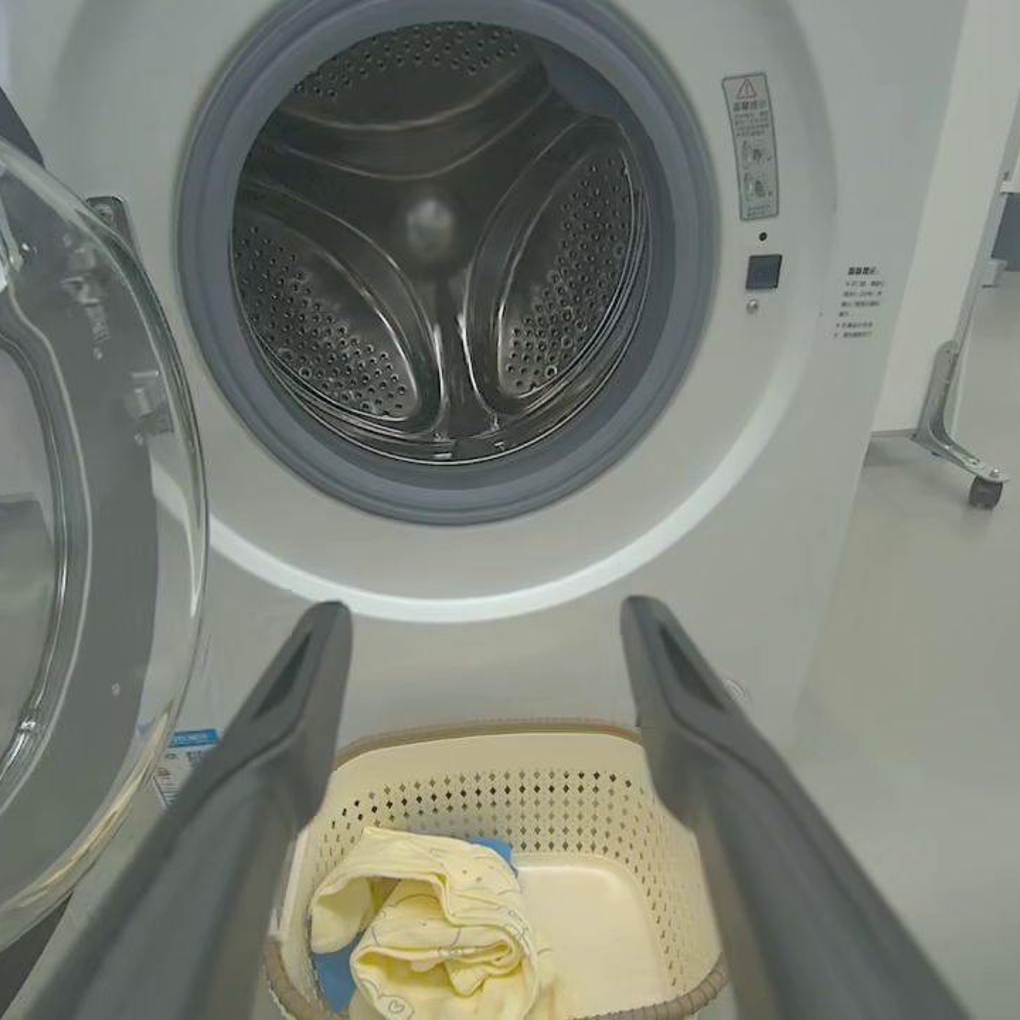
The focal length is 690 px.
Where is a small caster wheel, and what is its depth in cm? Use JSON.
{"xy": [986, 490], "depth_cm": 114.4}
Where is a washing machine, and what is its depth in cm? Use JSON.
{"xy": [526, 221], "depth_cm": 72.4}
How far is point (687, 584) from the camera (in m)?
0.554
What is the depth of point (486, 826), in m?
0.594
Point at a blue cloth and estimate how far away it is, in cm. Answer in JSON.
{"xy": [332, 961], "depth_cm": 45.2}
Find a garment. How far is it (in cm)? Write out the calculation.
Position in the image: (451, 954)
Edge pixels: (310, 923), (529, 923)
Span in the image = 529 − 310 = 219 px
Actual span ≈ 14.3 cm
Depth = focal length × actual span / span in the image = 690 × 14.3 / 219 = 45.1 cm
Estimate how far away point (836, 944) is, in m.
0.057
